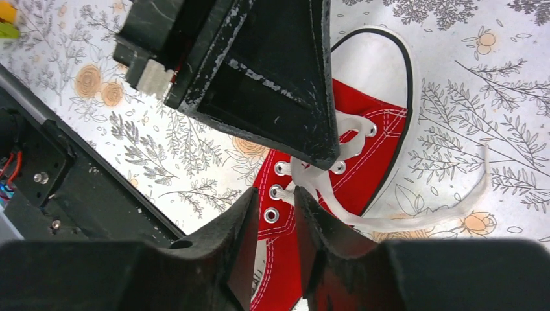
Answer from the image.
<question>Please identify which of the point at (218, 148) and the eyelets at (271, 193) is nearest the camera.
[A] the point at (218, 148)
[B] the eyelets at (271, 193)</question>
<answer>B</answer>
